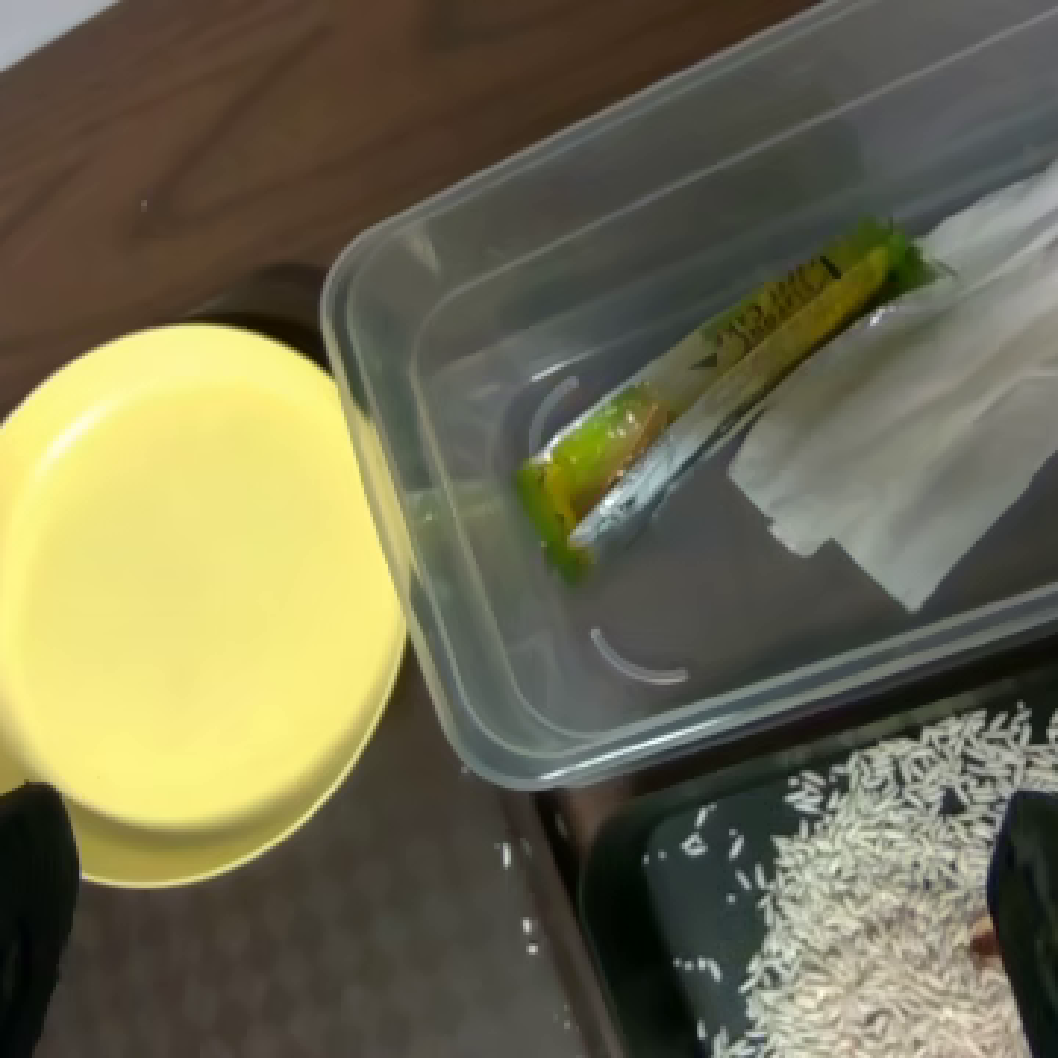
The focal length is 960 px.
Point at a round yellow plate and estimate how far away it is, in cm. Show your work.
Position in the image: (166, 627)
Endpoints: (82, 359), (227, 867)
Size in pixels = √((227 - 82)² + (867 - 359)²) = 528 px
True size ≈ 18.6 cm
Distance from the camera = focal length · true size / size in pixels = 960 · 18.6 / 528 = 33.8 cm
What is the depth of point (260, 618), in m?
0.32
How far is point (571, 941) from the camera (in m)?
0.28
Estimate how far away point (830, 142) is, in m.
0.24
